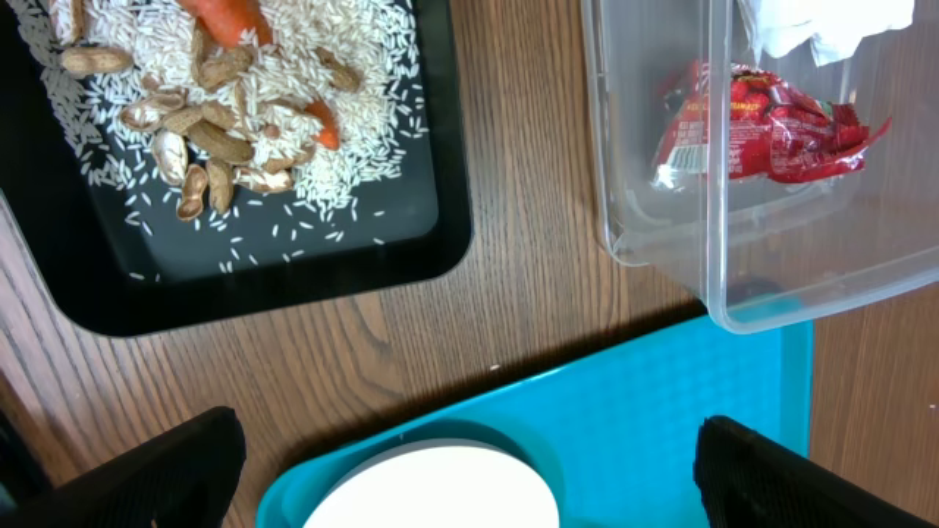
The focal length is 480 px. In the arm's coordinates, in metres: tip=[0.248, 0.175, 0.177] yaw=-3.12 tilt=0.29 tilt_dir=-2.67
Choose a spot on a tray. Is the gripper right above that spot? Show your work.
Tray: pixel (90, 250)
Where the gripper would land: (384, 220)
Offset right in the picture ≈ -0.141 m
Offset up in the picture ≈ -0.006 m
Picture right, in the arm's axes = (cos(yaw), sin(yaw)) = (cos(-3.12), sin(-3.12)) = (-1.000, -0.022)
Picture up, in the arm's axes = (-sin(yaw), cos(yaw)) = (0.022, -1.000)
Move = offset right × picture right + offset up × picture up = -0.141 × (-1.000, -0.022) + (-0.006) × (0.022, -1.000) = (0.141, 0.009) m
New position = tip + move = (0.248, 0.175) + (0.141, 0.009) = (0.389, 0.184) m
Distance to move = √(0.141² + 0.009²) = 0.141 m
Lined up (within 0.02 m)? 0.141 ≥ 0.02, so no
